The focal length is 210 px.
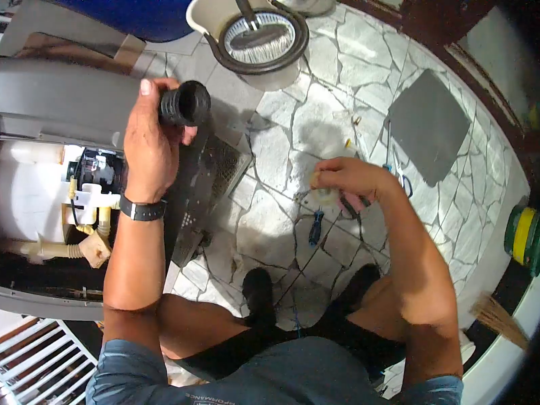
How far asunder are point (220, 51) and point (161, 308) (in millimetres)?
613

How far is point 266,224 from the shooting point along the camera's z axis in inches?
26.99

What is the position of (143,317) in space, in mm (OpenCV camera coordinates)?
(-203, 196, 260)

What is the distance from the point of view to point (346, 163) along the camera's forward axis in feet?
1.04

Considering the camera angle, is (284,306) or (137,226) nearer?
(137,226)

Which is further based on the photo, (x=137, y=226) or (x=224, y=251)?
(x=224, y=251)

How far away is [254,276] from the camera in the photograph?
719 mm

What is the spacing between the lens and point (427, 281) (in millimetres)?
206

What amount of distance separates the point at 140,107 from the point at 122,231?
0.505ft

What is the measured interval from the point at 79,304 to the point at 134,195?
1.022 ft

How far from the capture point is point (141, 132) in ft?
0.53

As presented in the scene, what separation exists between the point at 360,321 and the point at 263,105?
0.67 meters

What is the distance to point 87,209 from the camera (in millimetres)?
304

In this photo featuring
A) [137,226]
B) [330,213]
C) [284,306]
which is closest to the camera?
[137,226]

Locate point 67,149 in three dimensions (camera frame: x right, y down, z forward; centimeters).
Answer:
(-43.9, -11.7, 28.0)

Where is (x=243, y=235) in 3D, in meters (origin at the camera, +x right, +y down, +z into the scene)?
(-0.090, 0.114, 0.701)

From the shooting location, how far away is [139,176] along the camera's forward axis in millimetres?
186

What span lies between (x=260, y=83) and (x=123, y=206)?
590mm

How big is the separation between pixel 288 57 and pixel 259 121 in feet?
0.85

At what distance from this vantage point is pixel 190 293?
76.9cm

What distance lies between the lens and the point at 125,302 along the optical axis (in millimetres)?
228

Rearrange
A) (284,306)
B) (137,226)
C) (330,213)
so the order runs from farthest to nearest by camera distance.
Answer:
(284,306) → (330,213) → (137,226)
